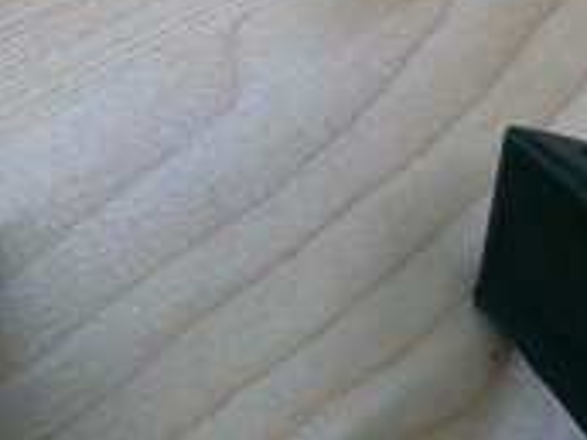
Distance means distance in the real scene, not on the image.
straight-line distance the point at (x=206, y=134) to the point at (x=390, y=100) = 3.1 cm
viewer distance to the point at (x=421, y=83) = 12.8 cm
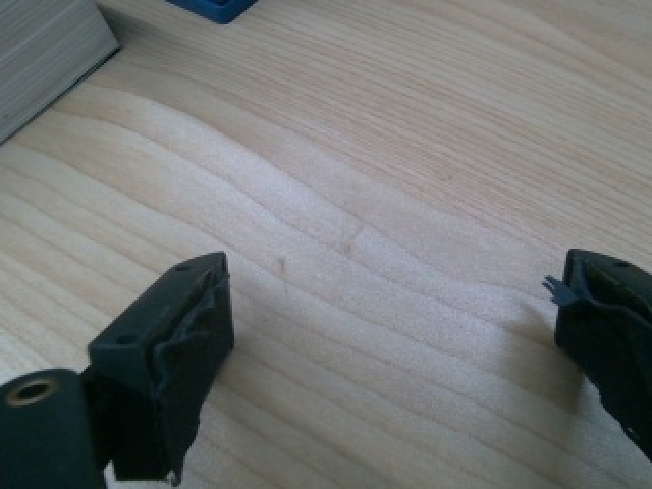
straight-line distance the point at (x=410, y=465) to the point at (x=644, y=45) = 15.8 cm
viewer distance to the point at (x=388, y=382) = 9.7 cm
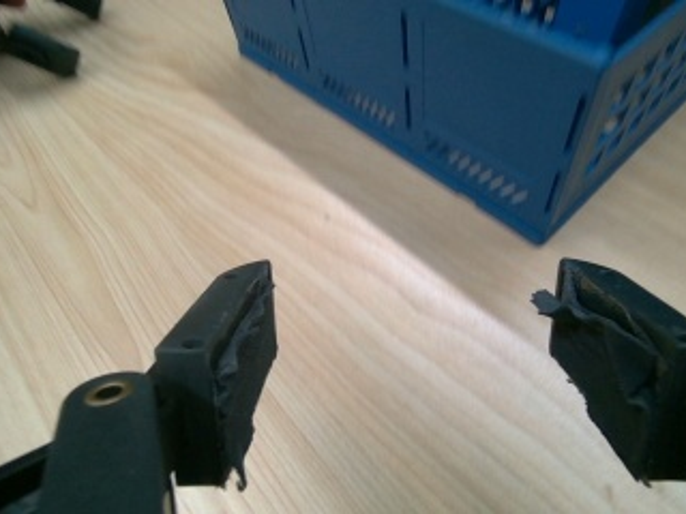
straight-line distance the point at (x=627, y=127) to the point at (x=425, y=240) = 9.8 cm
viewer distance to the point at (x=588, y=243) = 20.4 cm
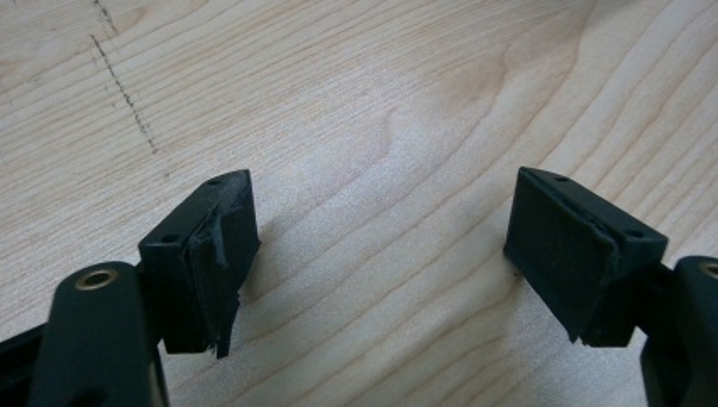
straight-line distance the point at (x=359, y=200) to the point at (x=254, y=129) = 4.5 cm
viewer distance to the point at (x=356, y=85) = 13.4 cm
